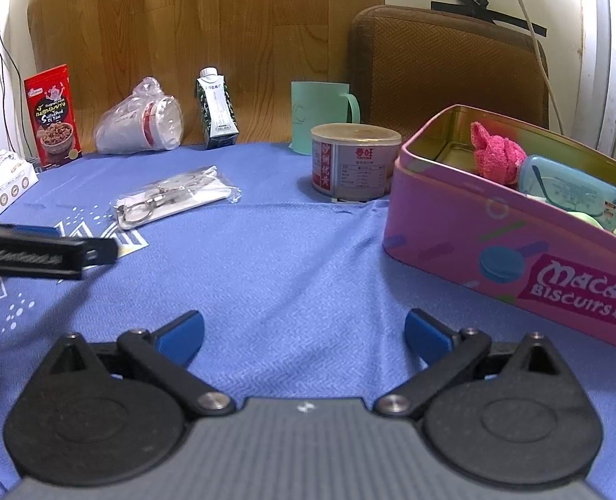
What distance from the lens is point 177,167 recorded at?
0.35 meters

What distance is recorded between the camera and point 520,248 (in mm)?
138

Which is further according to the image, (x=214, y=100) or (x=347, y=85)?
(x=214, y=100)

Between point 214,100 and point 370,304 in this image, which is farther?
point 214,100

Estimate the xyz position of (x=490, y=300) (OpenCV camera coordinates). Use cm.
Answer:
(11.2, 3.2, 16.3)

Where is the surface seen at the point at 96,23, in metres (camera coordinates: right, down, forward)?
(-0.420, -0.446, 0.367)

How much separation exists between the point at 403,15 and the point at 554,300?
0.44 meters

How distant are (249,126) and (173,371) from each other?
47.8 centimetres

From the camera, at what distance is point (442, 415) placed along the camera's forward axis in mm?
50

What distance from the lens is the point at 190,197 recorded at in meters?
0.26

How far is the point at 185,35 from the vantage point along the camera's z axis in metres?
0.40

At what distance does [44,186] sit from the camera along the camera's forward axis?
326 millimetres

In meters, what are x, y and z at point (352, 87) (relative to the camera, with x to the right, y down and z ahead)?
(0.069, -0.251, 0.422)

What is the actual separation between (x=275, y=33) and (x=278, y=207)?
0.34 m

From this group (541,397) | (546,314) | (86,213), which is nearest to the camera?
(541,397)

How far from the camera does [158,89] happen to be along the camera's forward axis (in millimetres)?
432

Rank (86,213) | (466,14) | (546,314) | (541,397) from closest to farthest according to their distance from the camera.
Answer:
(541,397) → (546,314) → (86,213) → (466,14)

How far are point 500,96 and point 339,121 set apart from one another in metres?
0.28

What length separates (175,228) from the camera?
22.7cm

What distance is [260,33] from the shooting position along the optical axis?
1.309ft

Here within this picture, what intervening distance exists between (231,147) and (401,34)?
31.1 centimetres

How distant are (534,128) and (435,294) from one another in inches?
13.28
